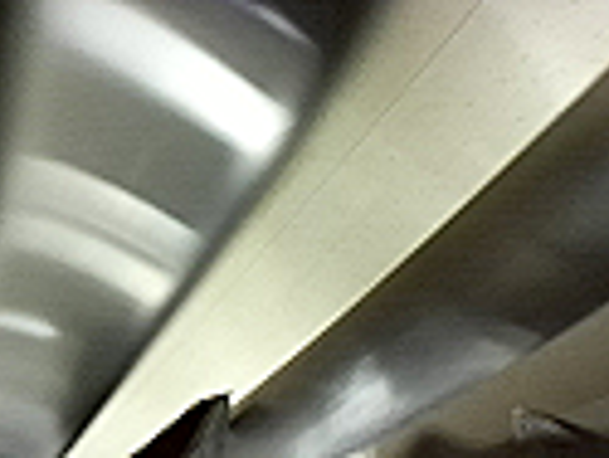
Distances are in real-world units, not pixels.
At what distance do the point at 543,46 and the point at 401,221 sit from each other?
32.4cm

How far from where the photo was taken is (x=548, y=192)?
0.614ft

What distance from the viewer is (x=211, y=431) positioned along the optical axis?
0.10 meters

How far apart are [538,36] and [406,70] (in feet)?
0.59

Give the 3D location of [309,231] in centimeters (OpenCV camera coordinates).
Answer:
(0.9, 0.4, 82.3)

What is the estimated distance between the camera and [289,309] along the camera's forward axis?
0.91 meters

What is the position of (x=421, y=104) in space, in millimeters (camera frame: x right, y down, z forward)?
(181, -193, 680)

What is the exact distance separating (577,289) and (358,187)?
0.58 meters

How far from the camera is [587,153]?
17.5 centimetres

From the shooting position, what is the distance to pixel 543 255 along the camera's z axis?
0.638 feet

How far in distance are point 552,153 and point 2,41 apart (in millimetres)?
201

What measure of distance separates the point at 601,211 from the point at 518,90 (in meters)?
0.53

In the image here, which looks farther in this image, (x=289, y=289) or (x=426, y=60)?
(x=289, y=289)

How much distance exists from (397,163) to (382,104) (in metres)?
0.10

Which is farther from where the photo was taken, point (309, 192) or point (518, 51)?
point (309, 192)

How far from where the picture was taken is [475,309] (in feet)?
0.72

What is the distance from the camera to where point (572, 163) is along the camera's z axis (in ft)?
0.59

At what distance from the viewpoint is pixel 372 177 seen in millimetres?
746

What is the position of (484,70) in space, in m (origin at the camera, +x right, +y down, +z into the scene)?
(0.260, -0.229, 0.633)

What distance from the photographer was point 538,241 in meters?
0.19

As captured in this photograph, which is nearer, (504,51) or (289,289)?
(504,51)
